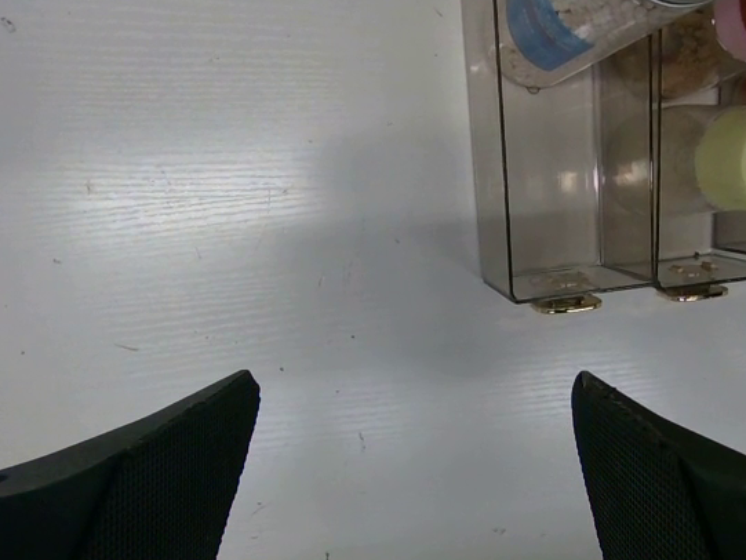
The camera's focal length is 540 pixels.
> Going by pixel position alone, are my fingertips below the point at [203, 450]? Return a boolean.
False.
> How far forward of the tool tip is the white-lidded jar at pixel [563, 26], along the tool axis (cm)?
15.0 cm forward.
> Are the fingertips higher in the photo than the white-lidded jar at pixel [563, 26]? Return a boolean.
False.
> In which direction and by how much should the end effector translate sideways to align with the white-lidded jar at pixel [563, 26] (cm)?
5.8 cm right or so.
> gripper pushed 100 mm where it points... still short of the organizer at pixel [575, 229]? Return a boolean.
true
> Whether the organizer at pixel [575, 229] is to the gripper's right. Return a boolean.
true
